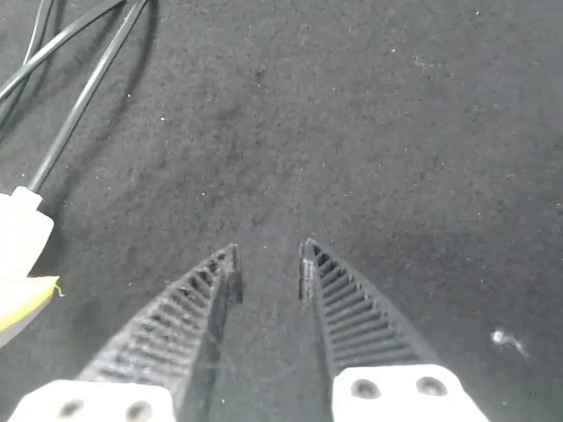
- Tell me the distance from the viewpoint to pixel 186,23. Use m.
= 0.214
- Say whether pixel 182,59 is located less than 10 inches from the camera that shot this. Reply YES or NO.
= YES.
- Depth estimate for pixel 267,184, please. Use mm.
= 194
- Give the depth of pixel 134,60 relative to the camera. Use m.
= 0.212
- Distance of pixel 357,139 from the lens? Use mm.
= 195
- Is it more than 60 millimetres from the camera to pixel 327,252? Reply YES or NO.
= YES.
